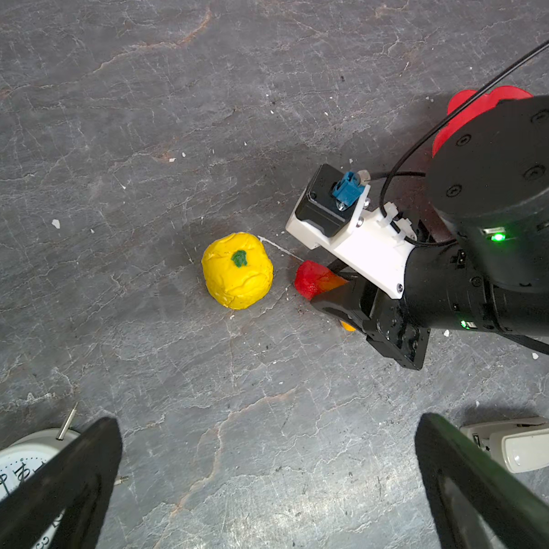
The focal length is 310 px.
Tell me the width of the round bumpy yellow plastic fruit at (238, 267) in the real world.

~5.7 cm.

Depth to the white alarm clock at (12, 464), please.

~21.3 cm.

